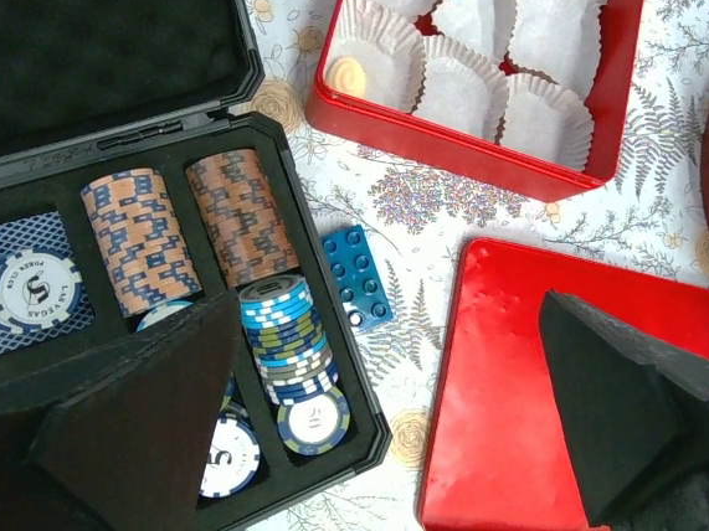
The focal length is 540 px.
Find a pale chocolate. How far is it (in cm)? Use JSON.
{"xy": [347, 76], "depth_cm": 35.5}
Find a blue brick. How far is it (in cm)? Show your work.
Location: (356, 273)
Edges: (338, 228), (373, 324)
Span in the image = sqrt((373 - 338)^2 + (324 - 228)^2) = 102 px
Actual span ≈ 6.4 cm
Distance from the camera = focal length * actual span / span in the image = 540 * 6.4 / 102 = 33.9 cm
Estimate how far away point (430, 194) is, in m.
0.375
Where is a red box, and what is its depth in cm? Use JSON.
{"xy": [616, 97], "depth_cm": 36.5}
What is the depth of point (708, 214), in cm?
43.1
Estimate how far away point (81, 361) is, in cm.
9.3
